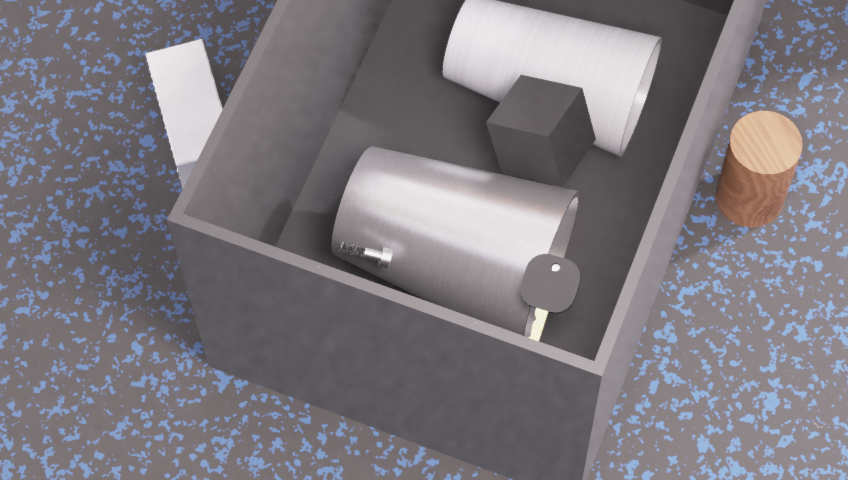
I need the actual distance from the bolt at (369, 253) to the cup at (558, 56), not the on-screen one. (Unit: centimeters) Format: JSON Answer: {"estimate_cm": 14.9}
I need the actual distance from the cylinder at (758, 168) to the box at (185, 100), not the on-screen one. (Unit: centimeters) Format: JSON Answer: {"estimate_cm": 30.0}
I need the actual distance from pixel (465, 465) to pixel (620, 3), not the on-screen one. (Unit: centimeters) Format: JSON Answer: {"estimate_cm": 28.3}
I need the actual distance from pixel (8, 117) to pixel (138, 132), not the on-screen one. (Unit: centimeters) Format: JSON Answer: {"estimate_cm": 7.2}
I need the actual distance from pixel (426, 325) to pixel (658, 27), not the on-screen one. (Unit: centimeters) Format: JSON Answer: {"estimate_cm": 31.5}
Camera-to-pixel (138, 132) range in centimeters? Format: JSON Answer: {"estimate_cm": 108.0}
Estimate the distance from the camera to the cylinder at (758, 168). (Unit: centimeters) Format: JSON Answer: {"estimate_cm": 99.8}
